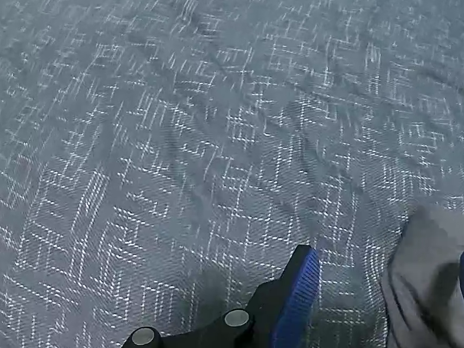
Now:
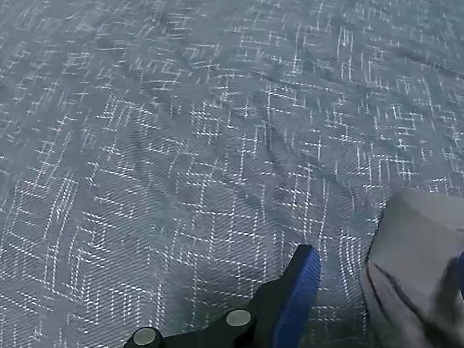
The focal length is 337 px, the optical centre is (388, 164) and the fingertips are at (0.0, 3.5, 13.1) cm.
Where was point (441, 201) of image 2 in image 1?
[457, 217]
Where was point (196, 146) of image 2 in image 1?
[231, 151]
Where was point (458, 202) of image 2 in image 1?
out of view
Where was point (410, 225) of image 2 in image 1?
[429, 237]
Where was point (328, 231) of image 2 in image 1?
[355, 239]
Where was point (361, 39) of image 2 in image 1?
[388, 56]
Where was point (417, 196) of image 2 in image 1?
[437, 211]
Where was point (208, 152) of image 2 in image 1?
[243, 158]
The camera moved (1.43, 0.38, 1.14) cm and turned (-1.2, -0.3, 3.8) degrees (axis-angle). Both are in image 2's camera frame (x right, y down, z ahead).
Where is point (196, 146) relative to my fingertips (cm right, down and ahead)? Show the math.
Match in image 1: (231, 151)
Lens distortion: too large to triangulate
Depth ~ 13.7 cm
Right of the camera ~ -8.9 cm
Down from the camera ~ -0.8 cm
From the fingertips = (right, down, depth) - fingertips = (-8.9, -0.8, 13.7) - (0.0, 3.5, 13.1) = (-8.9, -4.3, 0.6) cm
If I closed now, would that point be between the fingertips? no
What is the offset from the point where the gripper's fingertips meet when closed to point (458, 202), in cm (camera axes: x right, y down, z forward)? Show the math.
Match in image 1: out of view, so can't triangulate
Depth ~ 16.7 cm
Right of the camera = (x - centre x) * depth / focal length = (458 - 388) * 16.7 / 337 = 3.5 cm
Down from the camera = (y - centre y) * depth / focal length = (202 - 164) * 16.7 / 337 = 1.9 cm
From the fingertips = (right, down, depth) - fingertips = (3.5, 1.9, 16.7) - (0.0, 3.5, 13.1) = (3.5, -1.6, 3.6) cm
If I closed now, would that point be between the fingertips? no
